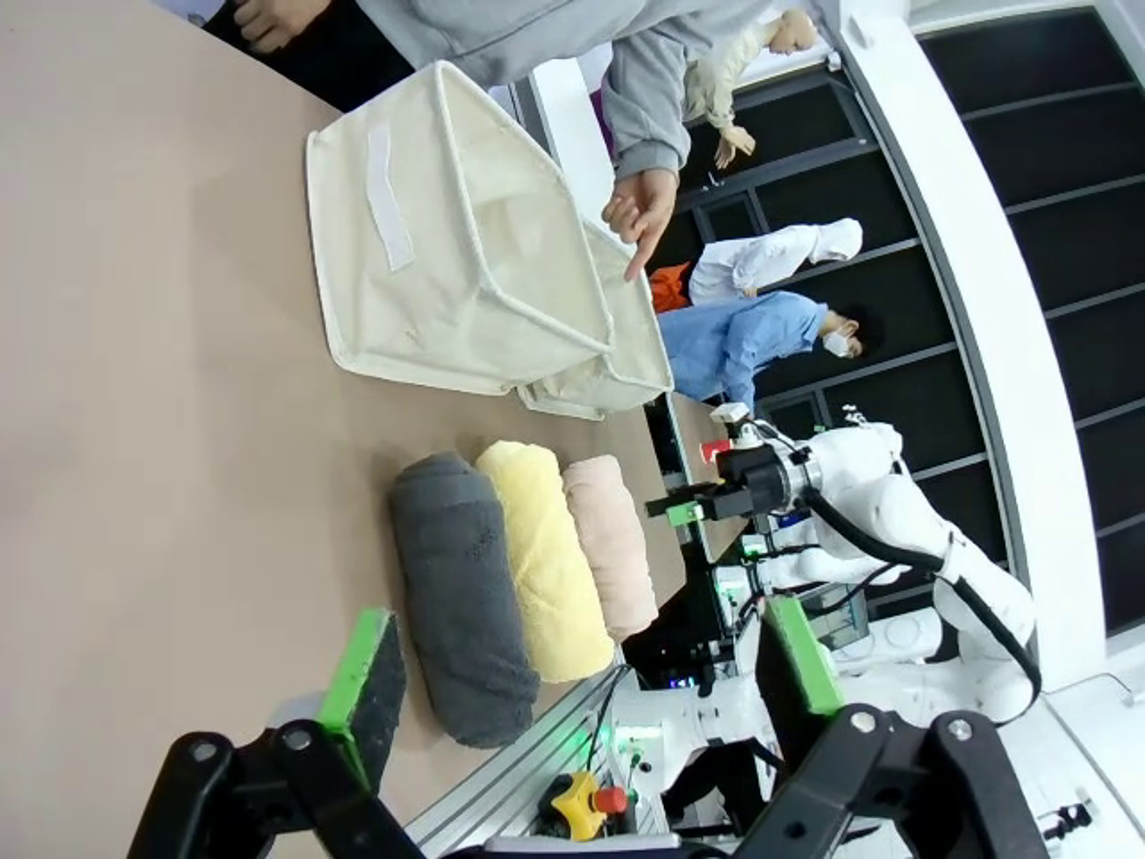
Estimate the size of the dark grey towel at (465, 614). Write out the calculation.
Physical span ≈ 20.9 cm
Opposite edges: (431, 457), (494, 747)
Span in pixels = √((494 - 431)² + (747 - 457)²) = 297 px
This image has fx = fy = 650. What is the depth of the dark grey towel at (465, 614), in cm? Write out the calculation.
Depth = focal length · physical span / span in pixels = 650 · 20.9 / 297 = 45.7 cm
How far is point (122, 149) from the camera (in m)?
0.294
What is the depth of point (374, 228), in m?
0.444
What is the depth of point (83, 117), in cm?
26.5
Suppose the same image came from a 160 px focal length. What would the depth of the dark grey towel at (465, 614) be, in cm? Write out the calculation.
Depth = focal length · physical span / span in pixels = 160 · 20.9 / 297 = 11.3 cm
